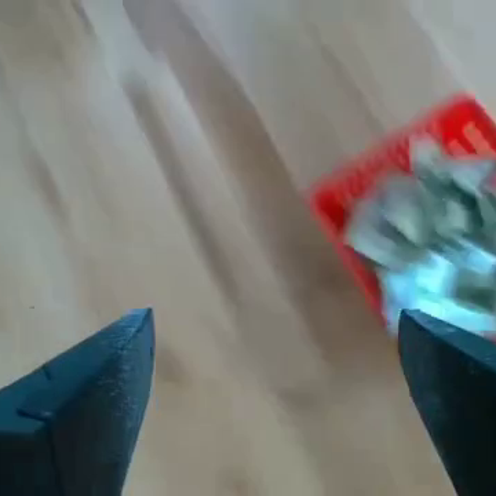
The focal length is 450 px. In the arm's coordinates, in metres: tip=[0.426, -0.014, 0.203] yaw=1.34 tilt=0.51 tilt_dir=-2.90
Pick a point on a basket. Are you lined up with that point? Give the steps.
Basket: pixel (458, 123)
Where the gripper would land: (327, 303)
Error right in the image ≈ 0.081 m
Error up in the image ≈ 0.107 m
Image right, in the arm's axes = (cos(yaw), sin(yaw)) = (cos(1.34), sin(1.34)) = (0.229, 0.973)
Image up, in the arm's axes = (-sin(yaw), cos(yaw)) = (-0.973, 0.229)
Move = error right × image right + error up × image up = 0.081 × (0.229, 0.973) + 0.107 × (-0.973, 0.229) = (-0.086, 0.103) m
New position = tip + move = (0.426, -0.014) + (-0.086, 0.103) = (0.340, 0.089) m
Length of the move = √((-0.086)² + 0.103²) = 0.134 m
Lined up (within 0.02 m)? 0.134 ≥ 0.02, so no
